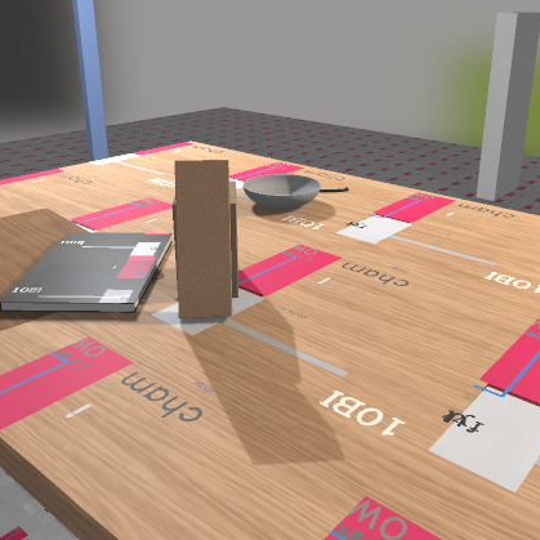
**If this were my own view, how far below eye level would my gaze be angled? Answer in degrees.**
roughly 24°

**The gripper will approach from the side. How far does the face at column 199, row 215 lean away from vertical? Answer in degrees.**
roughly 18°

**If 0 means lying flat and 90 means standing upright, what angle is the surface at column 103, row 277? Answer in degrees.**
roughly 0°

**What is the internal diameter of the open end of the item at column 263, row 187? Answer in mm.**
roughly 115 mm

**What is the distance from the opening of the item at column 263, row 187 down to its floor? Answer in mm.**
roughly 28 mm

